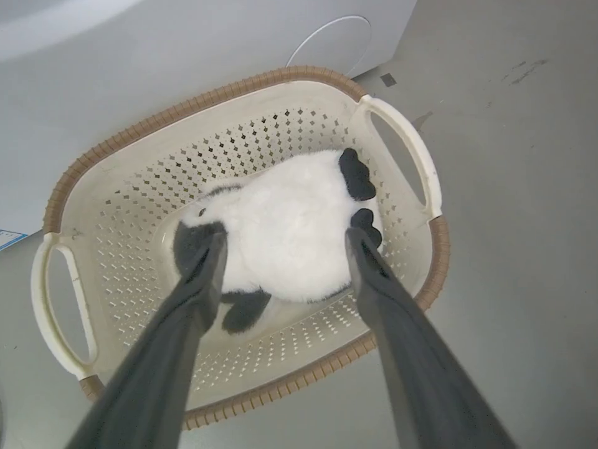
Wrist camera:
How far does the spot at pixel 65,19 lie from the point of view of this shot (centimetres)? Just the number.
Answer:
17.7
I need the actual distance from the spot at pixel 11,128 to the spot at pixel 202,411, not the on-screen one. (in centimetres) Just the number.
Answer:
25.7
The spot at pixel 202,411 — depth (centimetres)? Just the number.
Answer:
20.1
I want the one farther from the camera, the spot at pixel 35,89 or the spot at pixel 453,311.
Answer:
spot at pixel 453,311
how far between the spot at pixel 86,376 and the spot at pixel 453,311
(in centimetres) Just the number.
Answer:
37.4
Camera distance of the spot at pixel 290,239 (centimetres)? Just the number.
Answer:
26.0
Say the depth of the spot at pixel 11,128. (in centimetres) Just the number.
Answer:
21.8
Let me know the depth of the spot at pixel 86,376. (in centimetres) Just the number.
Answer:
20.7
